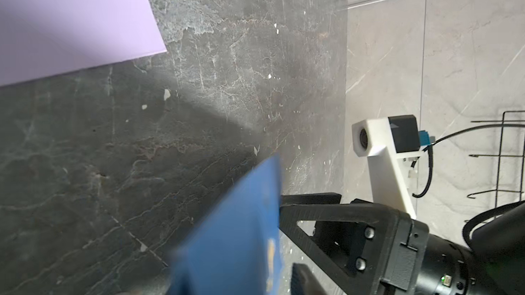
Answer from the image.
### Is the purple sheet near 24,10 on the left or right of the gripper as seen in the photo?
Left.

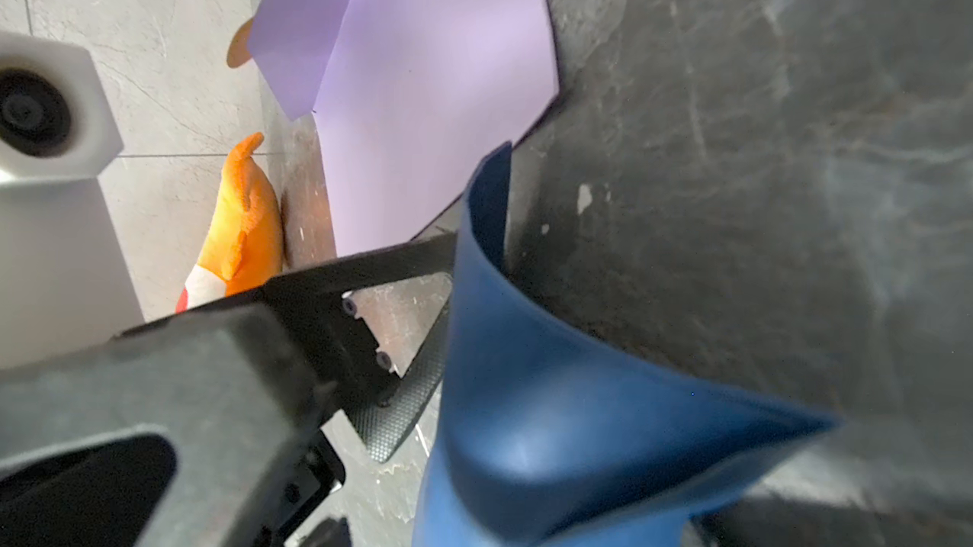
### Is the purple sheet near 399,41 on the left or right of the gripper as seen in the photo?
Left.

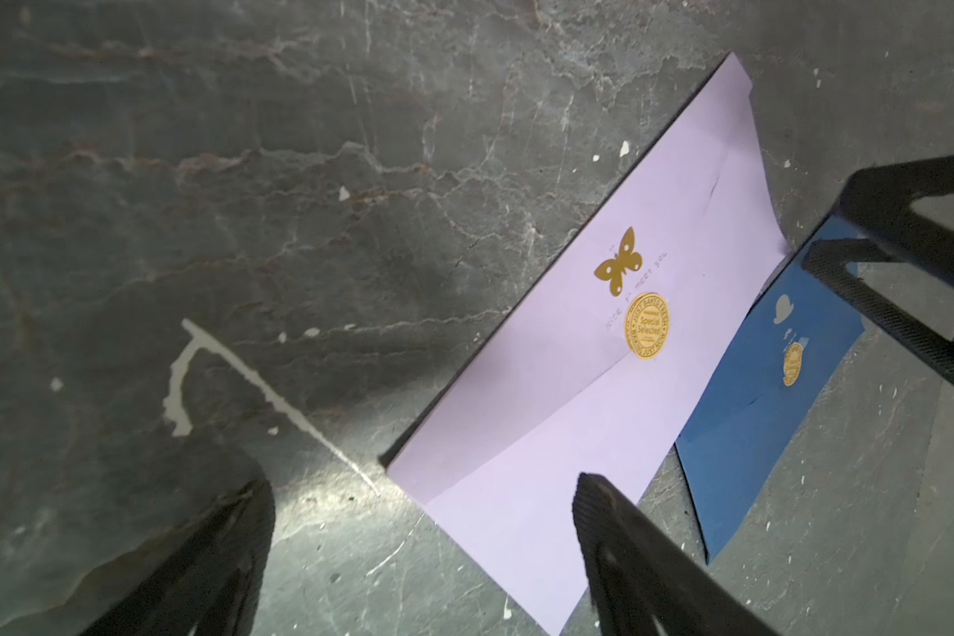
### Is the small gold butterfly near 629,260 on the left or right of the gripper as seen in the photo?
Right.

